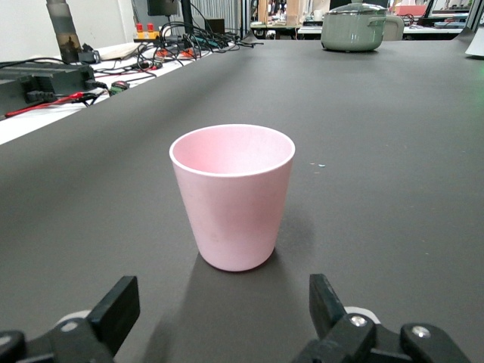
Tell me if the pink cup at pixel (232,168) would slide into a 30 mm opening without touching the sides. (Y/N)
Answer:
N
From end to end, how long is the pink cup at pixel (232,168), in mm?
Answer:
approximately 100 mm
